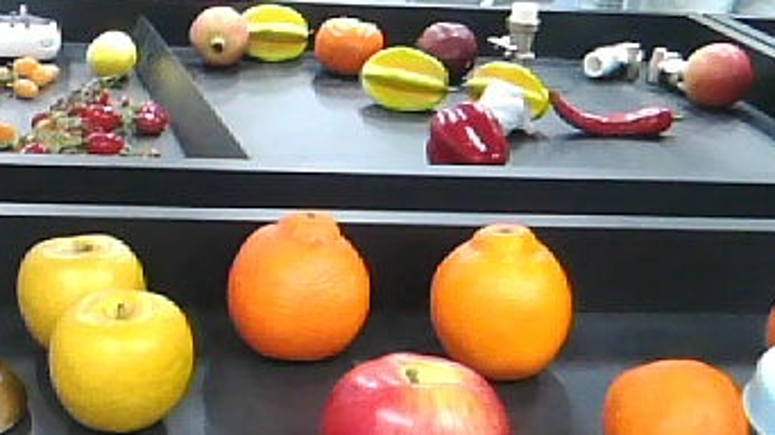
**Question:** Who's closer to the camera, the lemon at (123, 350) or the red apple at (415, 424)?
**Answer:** Going with the red apple.

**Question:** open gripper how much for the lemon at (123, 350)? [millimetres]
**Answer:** Just about 83 millimetres.

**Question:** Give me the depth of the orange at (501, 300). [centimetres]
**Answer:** 71.4 centimetres, roughly.

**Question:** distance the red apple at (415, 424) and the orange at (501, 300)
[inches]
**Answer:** roughly 7.6 inches

